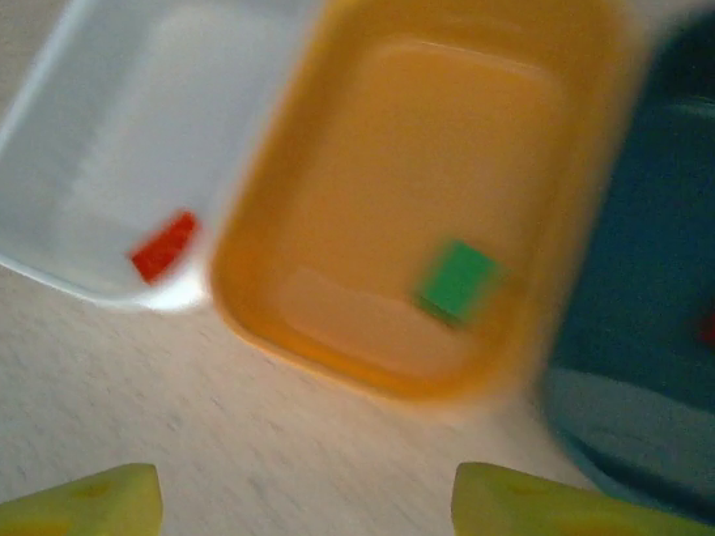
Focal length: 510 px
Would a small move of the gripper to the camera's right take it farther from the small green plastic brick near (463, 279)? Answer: no
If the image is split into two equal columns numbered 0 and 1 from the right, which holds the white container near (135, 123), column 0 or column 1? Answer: column 1
